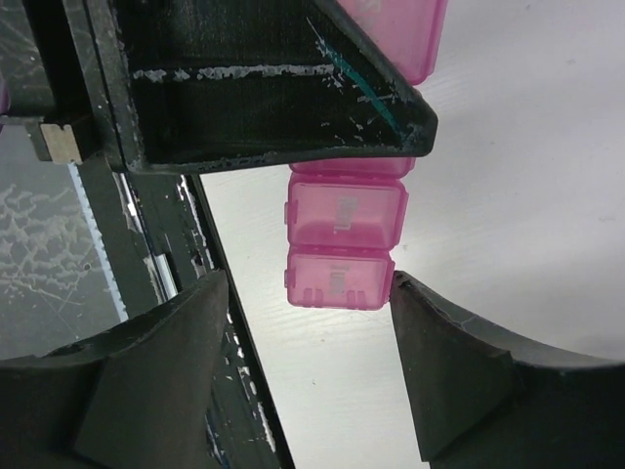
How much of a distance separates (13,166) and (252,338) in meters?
0.32

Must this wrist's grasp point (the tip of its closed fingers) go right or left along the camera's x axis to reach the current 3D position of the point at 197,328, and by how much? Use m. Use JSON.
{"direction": "left", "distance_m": 0.031}

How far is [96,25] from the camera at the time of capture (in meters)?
0.07

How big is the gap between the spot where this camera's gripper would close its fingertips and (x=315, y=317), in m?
0.17

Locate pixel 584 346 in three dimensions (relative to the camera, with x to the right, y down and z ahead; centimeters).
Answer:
(18.0, 7.3, 24.9)

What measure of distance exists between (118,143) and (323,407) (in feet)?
0.96

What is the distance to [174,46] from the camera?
3.46 inches

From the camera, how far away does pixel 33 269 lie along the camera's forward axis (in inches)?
16.19

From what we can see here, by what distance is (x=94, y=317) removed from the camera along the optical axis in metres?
0.39

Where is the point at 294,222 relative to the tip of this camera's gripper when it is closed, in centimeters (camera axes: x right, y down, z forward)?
(-0.4, -2.1, -2.2)

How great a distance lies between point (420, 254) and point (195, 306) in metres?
0.20

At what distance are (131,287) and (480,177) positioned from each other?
32.2 centimetres

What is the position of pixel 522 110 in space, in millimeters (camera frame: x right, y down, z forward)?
(135, -80, 243)

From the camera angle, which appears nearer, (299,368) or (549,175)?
(549,175)

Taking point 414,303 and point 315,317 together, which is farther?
point 315,317

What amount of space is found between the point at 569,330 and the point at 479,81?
17.5 cm

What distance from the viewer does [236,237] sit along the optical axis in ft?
1.07

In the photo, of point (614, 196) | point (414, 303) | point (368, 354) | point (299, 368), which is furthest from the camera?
point (299, 368)

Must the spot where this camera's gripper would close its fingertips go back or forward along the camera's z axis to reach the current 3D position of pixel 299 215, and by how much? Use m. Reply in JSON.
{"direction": "back", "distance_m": 0.023}

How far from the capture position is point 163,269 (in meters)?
0.35

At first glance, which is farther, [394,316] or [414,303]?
[394,316]

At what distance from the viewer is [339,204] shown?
12.4 cm

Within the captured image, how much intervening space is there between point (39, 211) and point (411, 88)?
43.2 cm

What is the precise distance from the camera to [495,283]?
0.26m

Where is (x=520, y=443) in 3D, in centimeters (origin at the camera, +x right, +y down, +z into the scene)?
(3.5, 3.4, 6.3)

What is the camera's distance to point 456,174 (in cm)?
26.1

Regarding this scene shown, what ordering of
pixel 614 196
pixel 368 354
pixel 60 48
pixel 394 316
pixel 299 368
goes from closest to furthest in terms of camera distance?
pixel 60 48, pixel 394 316, pixel 614 196, pixel 368 354, pixel 299 368
